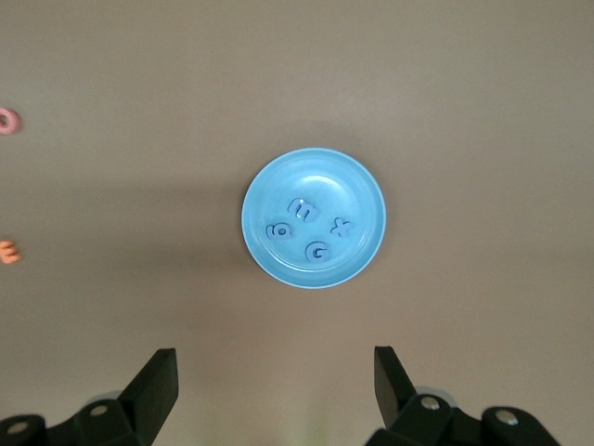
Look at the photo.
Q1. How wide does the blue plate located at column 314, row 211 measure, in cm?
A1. Approximately 19.7cm

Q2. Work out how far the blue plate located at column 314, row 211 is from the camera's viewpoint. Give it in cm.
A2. Approximately 51.0cm

